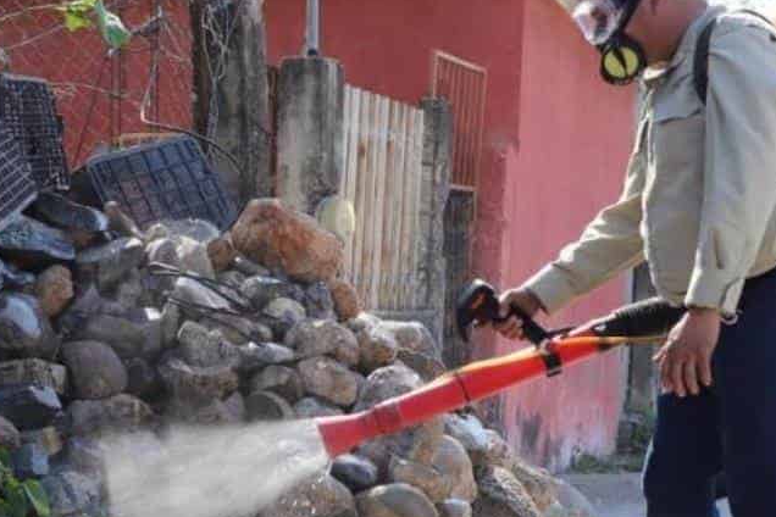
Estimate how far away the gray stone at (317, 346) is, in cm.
561.7
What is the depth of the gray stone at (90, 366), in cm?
524.6
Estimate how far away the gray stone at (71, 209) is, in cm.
568.8
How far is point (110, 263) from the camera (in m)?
5.586
